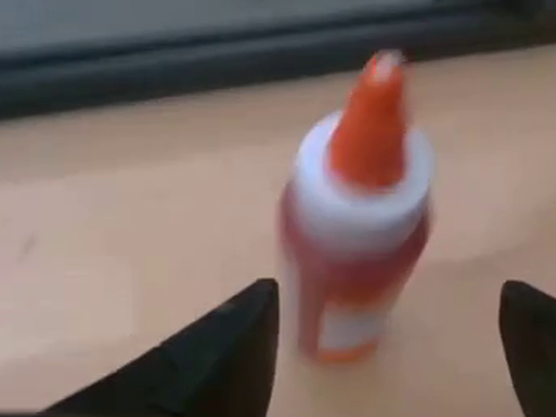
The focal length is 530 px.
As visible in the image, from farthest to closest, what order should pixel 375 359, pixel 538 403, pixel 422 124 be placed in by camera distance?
pixel 422 124 → pixel 375 359 → pixel 538 403

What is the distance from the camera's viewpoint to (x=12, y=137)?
0.225 metres

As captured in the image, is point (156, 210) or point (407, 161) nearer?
point (407, 161)

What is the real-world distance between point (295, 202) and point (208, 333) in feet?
0.125

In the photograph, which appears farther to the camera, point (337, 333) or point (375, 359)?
point (375, 359)

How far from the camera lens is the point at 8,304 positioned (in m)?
0.191

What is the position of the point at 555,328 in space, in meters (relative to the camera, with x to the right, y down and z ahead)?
(0.043, 0.019, 0.076)

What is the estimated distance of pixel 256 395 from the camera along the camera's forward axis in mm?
85

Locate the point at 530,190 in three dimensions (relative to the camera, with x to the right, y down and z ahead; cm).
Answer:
(10.4, -0.7, 20.4)

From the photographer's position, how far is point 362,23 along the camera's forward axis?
0.230 metres

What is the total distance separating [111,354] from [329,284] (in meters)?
0.096

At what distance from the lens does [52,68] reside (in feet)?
0.723

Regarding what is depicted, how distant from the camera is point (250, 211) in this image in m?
0.204

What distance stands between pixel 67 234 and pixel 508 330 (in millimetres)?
162

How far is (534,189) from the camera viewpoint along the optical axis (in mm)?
204

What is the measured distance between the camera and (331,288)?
0.388 ft

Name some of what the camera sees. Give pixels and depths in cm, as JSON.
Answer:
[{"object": "red bottle", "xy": [359, 219], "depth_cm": 9.9}]

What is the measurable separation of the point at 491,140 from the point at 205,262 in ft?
0.425
